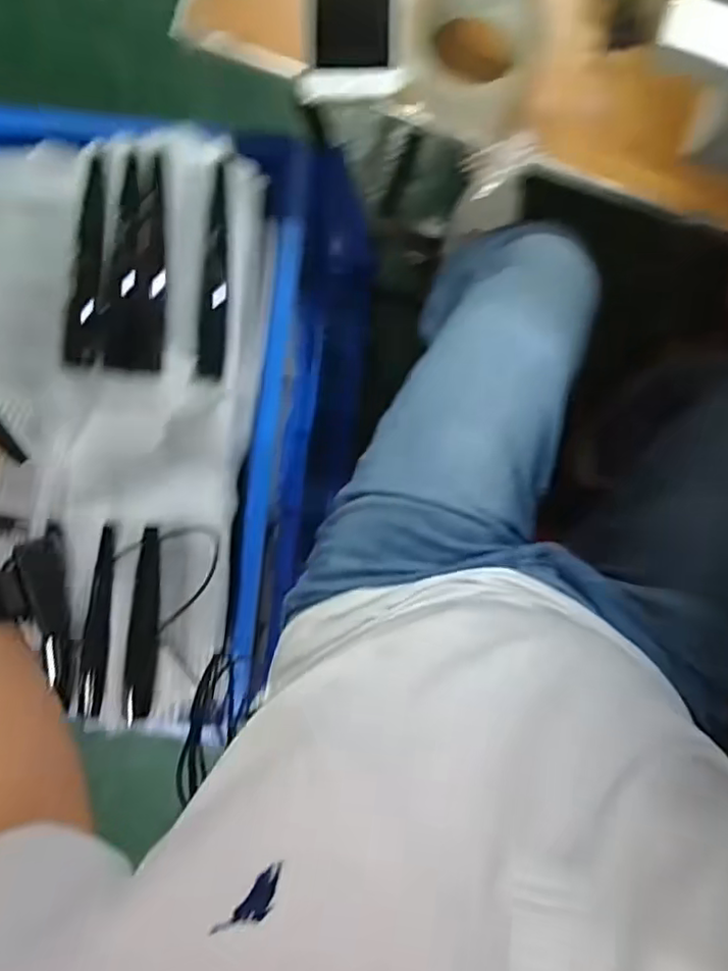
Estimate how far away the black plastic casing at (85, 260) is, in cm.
52.3
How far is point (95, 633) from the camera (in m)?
0.554
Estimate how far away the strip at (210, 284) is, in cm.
53.8
